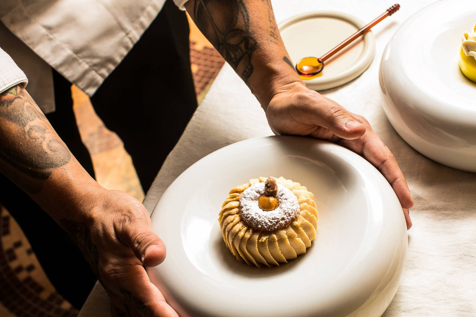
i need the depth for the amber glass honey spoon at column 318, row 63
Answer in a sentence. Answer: The depth is 0.707 metres.
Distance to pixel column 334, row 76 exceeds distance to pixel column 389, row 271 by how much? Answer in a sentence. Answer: Pixel column 334, row 76 is farther by 0.232 metres.
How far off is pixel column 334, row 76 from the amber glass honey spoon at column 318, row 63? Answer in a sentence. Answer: My estimate is 0.033 metres.
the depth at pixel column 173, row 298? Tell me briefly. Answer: Somewhere near 0.463 metres.
